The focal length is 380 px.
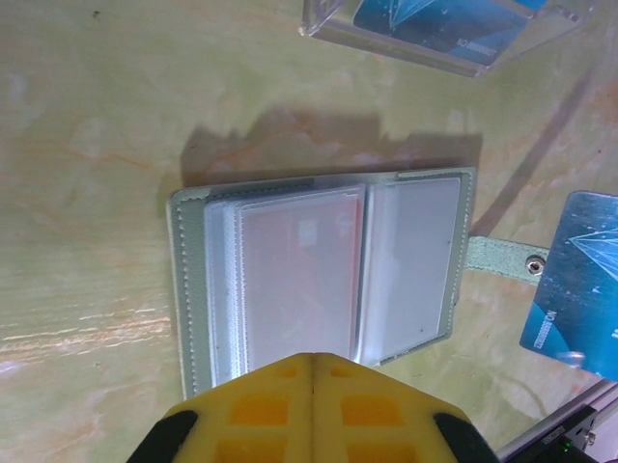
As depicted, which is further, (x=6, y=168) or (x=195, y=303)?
(x=195, y=303)

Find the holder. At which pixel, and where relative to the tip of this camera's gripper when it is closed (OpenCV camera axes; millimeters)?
(319, 275), offset (3, -12, 60)

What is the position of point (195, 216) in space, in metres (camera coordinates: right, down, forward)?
(-0.037, -0.005, 0.125)

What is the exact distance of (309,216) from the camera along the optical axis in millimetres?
144

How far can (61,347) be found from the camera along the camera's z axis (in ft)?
0.397

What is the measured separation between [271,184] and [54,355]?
9.1 centimetres

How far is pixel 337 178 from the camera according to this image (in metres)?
0.159

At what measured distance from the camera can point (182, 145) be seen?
124mm

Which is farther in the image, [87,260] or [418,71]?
[418,71]

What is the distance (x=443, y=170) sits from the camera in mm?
189

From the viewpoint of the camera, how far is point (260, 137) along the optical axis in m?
0.138

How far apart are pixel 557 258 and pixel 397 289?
0.071 meters

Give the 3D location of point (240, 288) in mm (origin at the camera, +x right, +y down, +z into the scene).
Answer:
(-25, 21, 137)

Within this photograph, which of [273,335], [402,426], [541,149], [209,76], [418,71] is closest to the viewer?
[402,426]

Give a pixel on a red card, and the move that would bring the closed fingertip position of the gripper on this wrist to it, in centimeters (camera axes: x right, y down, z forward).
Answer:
(307, 253), offset (-0.2, -2.1, 5.3)

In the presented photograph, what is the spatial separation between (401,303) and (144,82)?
0.152m

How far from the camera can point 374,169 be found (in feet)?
0.566

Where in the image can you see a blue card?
(579,280)

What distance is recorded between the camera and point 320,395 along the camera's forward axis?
0.070 meters
